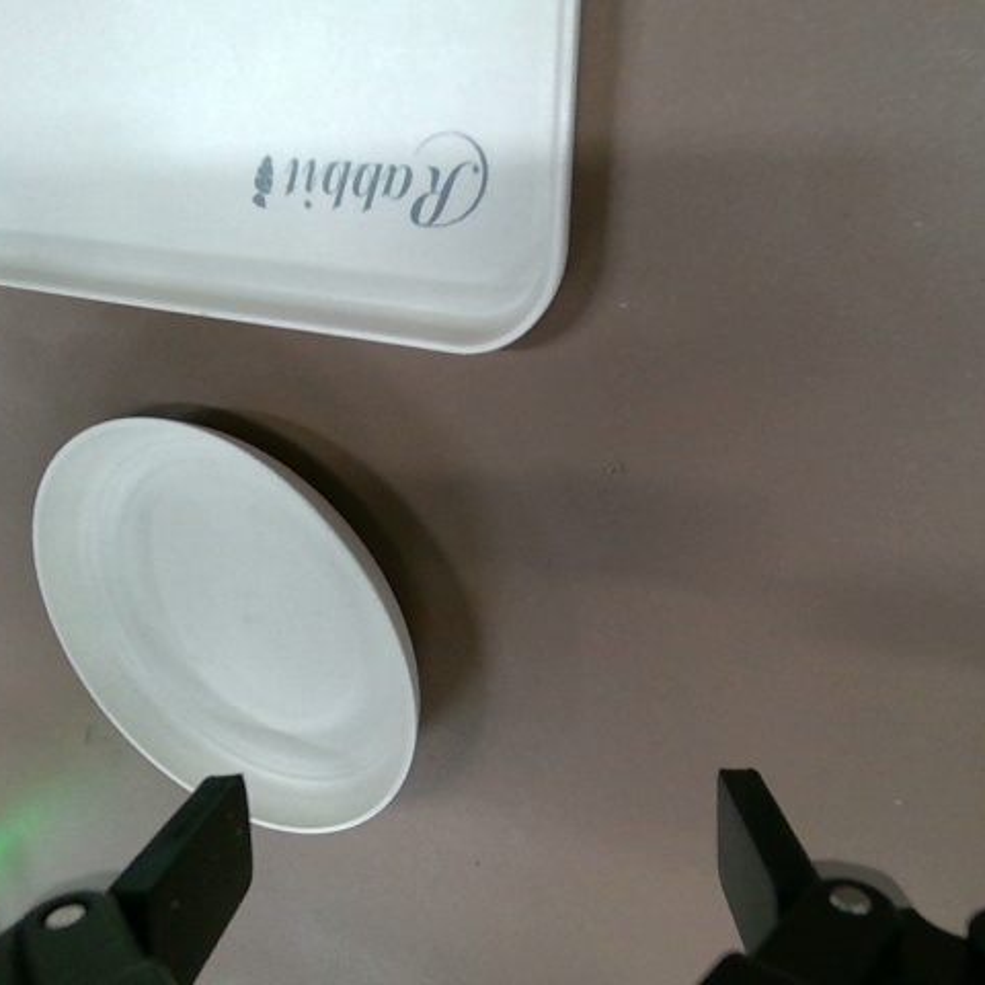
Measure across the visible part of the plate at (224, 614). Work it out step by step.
Real size ~ 19.6 cm
Opposite edges: (58, 452), (398, 792)
Size in pixels = sqrt((398 - 58)**2 + (792 - 452)**2) = 481 px
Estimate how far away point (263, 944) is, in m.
0.480
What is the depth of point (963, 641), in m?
0.232
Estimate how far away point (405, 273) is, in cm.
25.4
